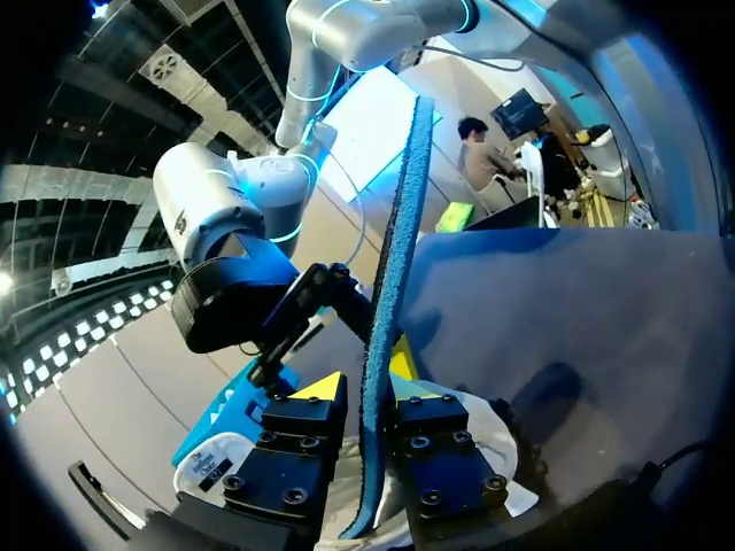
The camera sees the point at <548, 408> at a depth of 5.2 in.
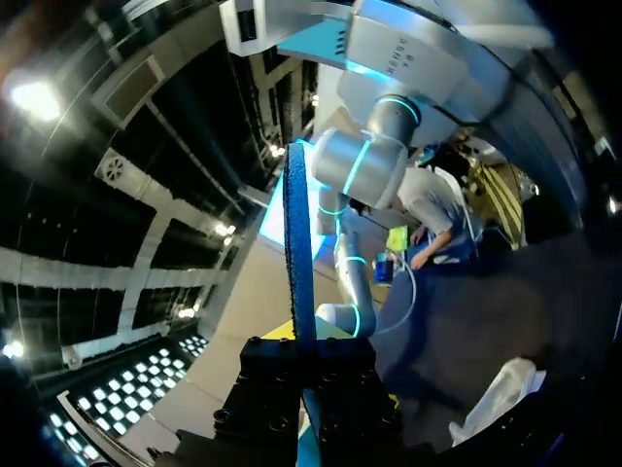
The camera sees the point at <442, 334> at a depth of 18.6 in.
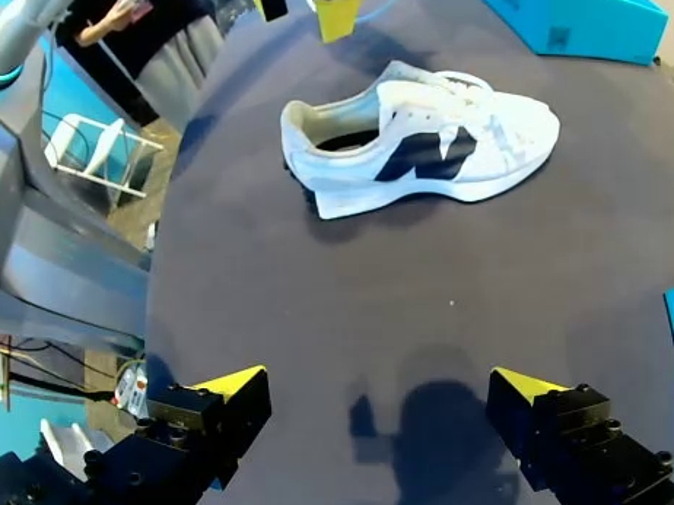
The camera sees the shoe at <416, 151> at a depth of 9.8 in.
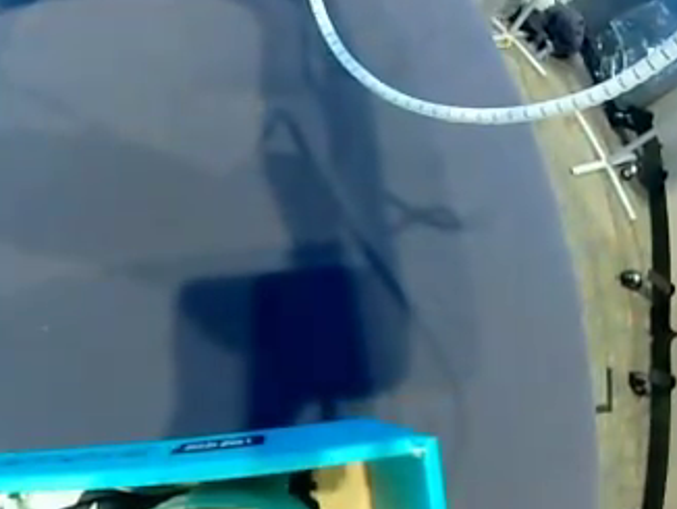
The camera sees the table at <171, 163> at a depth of 14.5 in.
